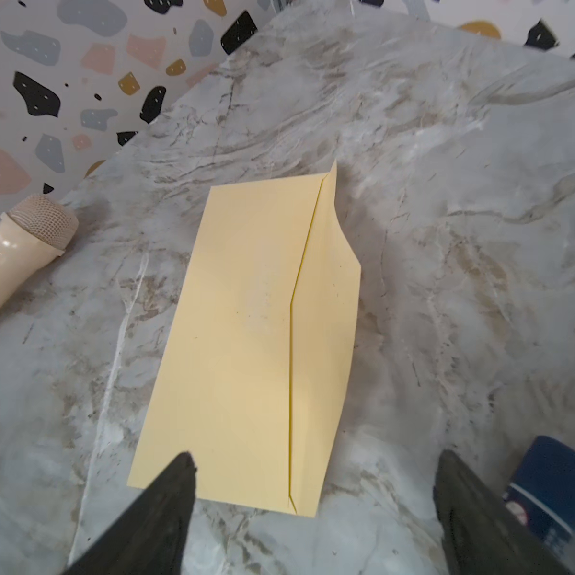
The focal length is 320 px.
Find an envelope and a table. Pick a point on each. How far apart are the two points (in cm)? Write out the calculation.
Envelope: at (242, 324), depth ≈ 22.4 cm
Table: at (510, 249), depth ≈ 20.2 cm
Offset across the image ≈ 17.9 cm
Depth offset = 22.4 - 20.2 = 2.2 cm
Distance = √(offset across the image² + depth offset²) = √(17.9² + 2.2²) = 18.0 cm
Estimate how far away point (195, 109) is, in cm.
35.5
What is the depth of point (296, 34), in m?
0.369
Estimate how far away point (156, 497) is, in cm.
7.5
